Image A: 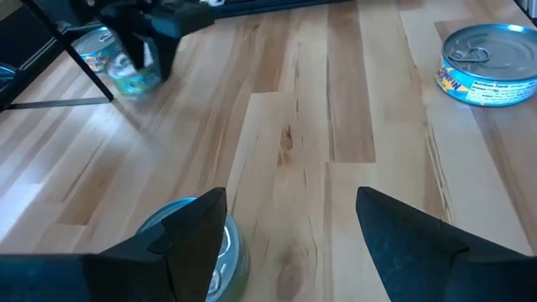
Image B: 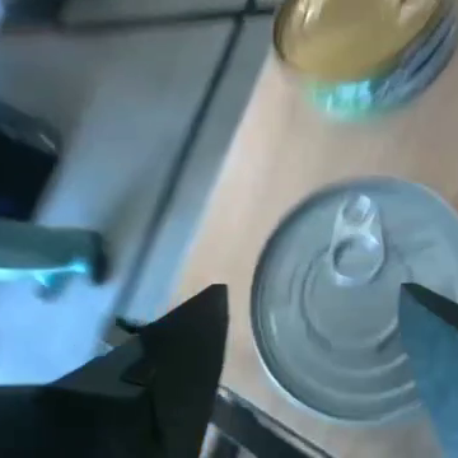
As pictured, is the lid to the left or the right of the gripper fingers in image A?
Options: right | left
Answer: right
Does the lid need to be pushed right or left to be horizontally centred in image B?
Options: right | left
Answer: left
